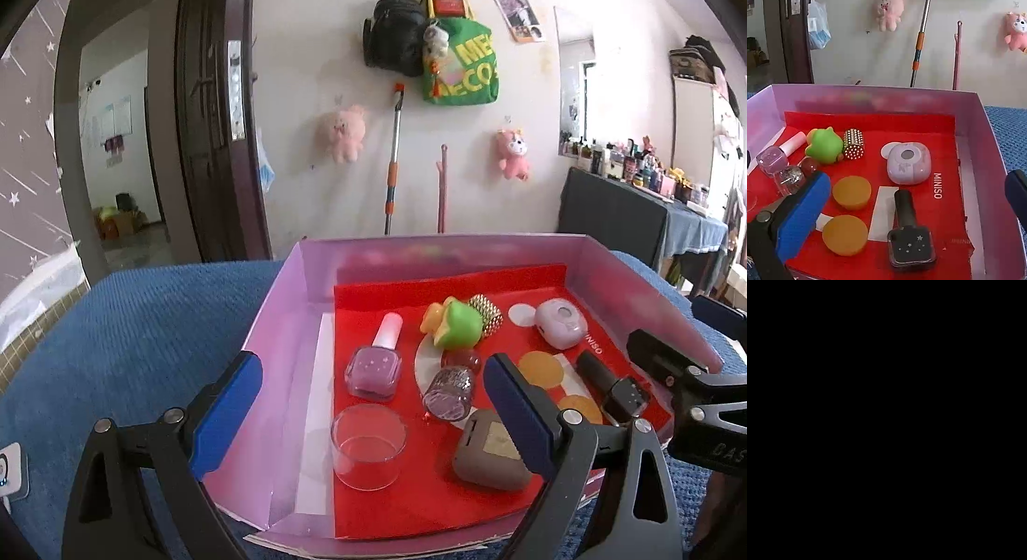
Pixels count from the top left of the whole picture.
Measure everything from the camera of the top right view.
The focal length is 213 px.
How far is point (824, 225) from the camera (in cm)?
16.1
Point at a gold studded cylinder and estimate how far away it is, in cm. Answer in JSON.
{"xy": [854, 144], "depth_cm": 23.6}
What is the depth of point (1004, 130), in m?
0.311
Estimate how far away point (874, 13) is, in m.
1.147
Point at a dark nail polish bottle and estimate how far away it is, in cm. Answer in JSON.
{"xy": [909, 234], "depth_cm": 14.1}
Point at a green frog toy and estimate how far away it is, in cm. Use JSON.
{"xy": [824, 144], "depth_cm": 22.3}
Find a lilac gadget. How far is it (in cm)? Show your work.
Pixel: (908, 163)
Endpoints: (887, 169), (930, 156)
Apparent size = √((930 − 887)² + (169 − 156)²) = 45 px
Physical size ≈ 4.7 cm
Depth = focal length × physical size ÷ apparent size = 213 × 4.7 ÷ 45 = 22.2 cm
